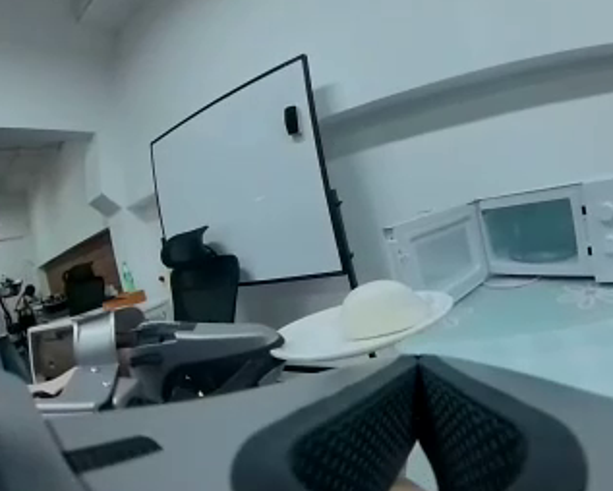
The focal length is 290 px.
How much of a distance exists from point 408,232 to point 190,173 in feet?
4.52

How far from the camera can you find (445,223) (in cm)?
70.7

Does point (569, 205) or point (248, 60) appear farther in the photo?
point (248, 60)

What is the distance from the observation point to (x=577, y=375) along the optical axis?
0.29 metres

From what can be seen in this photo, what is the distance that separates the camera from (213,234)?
1.60 metres

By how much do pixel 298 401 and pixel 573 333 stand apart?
1.871 ft

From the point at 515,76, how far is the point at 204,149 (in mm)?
1552

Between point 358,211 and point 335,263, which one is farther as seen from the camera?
point 358,211

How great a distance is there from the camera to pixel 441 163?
112.9 centimetres

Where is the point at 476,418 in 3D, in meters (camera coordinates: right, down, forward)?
(0.043, 0.051, 0.068)

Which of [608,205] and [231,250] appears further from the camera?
[231,250]

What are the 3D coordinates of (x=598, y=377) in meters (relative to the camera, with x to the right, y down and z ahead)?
(0.385, 0.213, 0.264)

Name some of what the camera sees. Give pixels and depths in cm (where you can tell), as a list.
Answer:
- dish (364,316)
- microwave (538,229): 73.4 cm

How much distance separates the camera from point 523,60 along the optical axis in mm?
737

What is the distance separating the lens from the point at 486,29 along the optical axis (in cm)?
77.7

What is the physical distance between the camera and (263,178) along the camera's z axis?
1324 millimetres

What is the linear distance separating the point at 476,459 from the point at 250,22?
1.93 meters

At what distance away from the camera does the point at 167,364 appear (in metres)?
0.20
